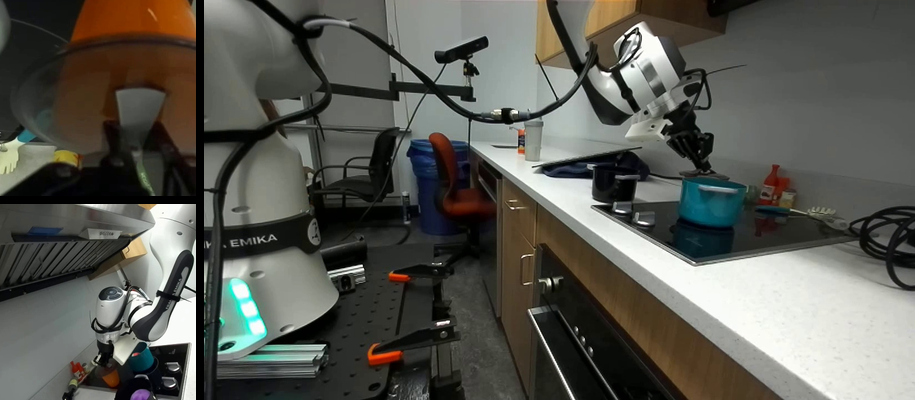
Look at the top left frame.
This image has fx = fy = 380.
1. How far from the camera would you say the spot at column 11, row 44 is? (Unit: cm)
26.7 cm from the camera.
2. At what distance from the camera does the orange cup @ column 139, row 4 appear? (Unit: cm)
15.9 cm or so.
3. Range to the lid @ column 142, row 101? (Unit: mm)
It's 148 mm away.
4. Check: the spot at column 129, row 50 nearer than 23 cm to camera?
yes
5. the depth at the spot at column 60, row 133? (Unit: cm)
Depth: 18.3 cm.
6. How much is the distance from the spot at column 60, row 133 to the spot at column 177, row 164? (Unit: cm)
About 7.0 cm apart.
